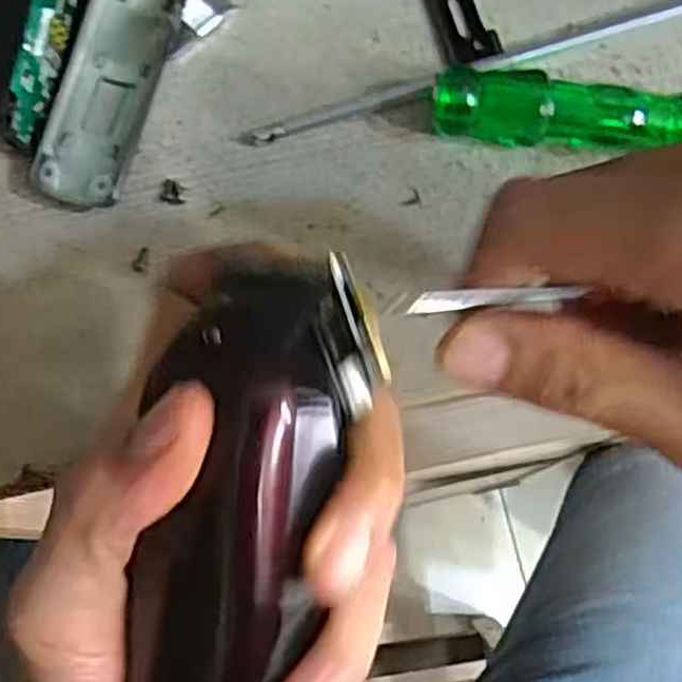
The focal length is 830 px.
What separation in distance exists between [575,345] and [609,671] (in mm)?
457

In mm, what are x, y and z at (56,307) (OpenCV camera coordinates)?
(-105, -12, 305)

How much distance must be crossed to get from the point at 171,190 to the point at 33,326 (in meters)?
0.071

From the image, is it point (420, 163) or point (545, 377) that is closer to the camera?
point (545, 377)

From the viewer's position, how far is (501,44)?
1.052ft

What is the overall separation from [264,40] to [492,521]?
935 millimetres

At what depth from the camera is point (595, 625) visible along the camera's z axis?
582mm

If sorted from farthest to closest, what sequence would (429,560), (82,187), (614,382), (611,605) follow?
(429,560)
(611,605)
(82,187)
(614,382)

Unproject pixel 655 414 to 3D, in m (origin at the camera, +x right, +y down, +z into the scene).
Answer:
(0.067, 0.016, 0.177)

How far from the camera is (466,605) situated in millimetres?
1138

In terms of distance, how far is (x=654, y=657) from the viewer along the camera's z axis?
56.1 cm

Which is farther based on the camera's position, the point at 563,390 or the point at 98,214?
the point at 98,214

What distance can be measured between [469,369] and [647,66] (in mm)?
192

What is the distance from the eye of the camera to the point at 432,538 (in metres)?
1.167

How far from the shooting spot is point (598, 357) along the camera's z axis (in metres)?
0.182

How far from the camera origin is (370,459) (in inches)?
7.61

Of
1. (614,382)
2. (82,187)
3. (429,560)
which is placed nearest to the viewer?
(614,382)

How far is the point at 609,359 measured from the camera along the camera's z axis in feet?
0.595

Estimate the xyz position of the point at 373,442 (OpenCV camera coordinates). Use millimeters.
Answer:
(8, 24, 197)

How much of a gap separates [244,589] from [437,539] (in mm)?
1019

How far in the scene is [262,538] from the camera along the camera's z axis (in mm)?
184

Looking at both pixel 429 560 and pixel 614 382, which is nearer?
pixel 614 382
